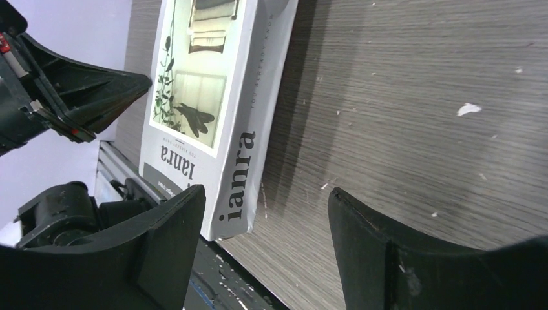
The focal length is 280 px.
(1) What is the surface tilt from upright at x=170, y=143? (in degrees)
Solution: 90
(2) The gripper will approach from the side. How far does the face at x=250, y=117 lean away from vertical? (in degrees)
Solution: 3
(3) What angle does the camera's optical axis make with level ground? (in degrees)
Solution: 46
